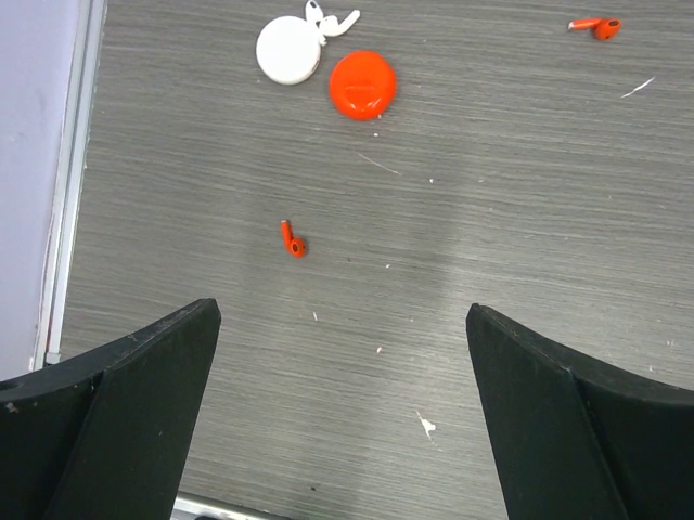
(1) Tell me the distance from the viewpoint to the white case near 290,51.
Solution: 12.4 inches
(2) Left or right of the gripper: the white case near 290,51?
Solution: left
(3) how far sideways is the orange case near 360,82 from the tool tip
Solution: right 0.4 inches
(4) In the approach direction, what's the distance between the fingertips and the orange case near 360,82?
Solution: 8.4 inches
